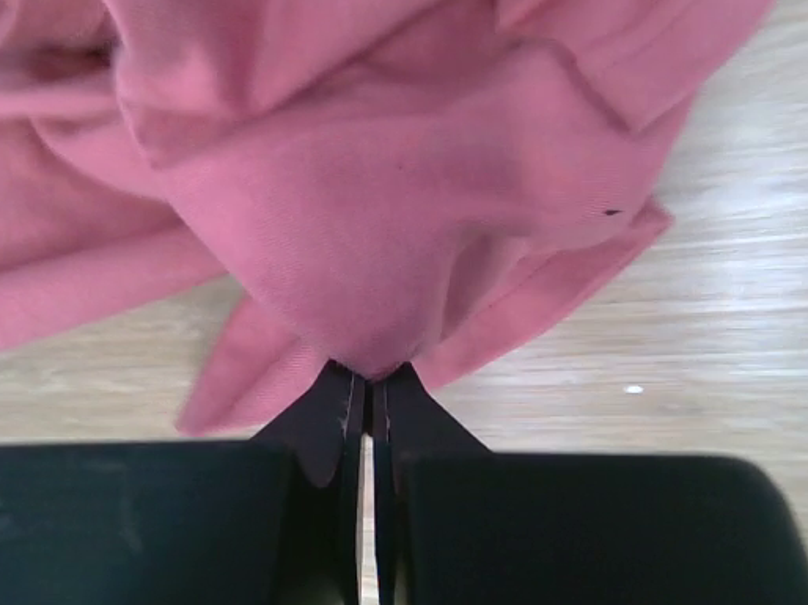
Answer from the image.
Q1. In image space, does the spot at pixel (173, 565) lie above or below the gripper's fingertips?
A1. below

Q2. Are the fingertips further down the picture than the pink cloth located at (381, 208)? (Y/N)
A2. Y

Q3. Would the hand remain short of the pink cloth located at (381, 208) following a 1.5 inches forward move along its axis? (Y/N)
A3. N

